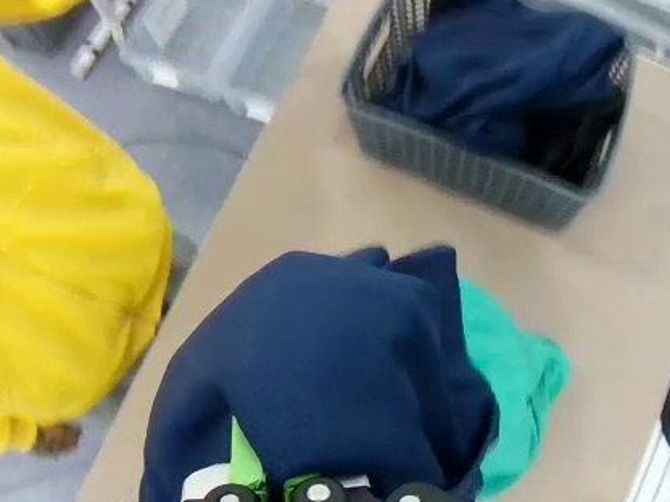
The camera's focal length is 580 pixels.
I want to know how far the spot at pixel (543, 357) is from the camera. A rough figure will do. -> 578 millimeters
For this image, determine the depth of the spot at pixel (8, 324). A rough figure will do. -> 577 millimeters
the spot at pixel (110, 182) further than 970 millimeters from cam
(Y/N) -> N
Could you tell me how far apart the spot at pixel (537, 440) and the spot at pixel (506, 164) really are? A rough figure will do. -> 285 millimeters
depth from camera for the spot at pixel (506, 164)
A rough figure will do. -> 572 millimeters
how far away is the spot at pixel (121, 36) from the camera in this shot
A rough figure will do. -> 1916 millimeters
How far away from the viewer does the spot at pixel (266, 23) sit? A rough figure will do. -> 1856 millimeters
